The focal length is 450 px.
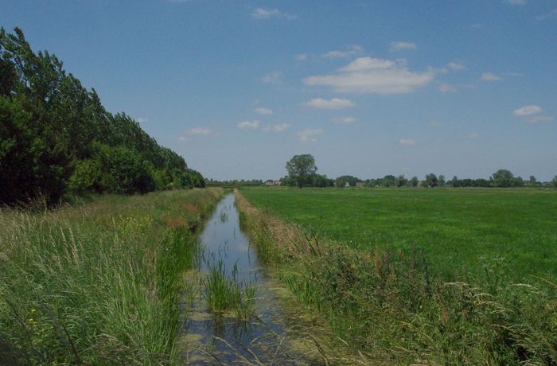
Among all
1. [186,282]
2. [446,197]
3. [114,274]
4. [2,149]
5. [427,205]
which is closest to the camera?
[114,274]

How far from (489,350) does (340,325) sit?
252cm

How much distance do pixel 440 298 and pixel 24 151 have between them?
17.7m

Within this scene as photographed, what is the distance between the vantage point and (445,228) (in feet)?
68.4

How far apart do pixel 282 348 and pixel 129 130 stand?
6261 cm

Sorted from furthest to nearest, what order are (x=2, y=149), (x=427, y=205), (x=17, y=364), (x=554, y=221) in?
(x=427, y=205) > (x=554, y=221) > (x=2, y=149) > (x=17, y=364)

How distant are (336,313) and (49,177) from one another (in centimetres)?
1640

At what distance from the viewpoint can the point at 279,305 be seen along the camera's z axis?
31.0ft

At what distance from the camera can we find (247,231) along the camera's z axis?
2433 cm

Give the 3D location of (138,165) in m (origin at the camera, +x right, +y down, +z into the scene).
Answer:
(-13.05, -1.67, 42.47)

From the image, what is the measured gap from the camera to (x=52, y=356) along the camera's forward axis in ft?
16.2

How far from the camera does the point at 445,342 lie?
211 inches

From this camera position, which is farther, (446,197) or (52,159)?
(446,197)

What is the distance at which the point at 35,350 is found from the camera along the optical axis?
445 cm

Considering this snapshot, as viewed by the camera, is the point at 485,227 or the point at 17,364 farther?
the point at 485,227

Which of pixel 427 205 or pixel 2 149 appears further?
pixel 427 205

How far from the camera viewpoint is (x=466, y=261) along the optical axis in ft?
38.5

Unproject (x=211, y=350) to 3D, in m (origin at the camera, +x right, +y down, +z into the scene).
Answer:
(-1.01, 2.51, 6.82)

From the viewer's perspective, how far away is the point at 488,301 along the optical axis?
4.91m

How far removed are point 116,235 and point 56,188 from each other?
45.8 feet

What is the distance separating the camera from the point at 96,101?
47031 millimetres

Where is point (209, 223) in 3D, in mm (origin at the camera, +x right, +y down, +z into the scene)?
(-4498, 2626, 29703)

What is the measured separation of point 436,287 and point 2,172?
1706 centimetres
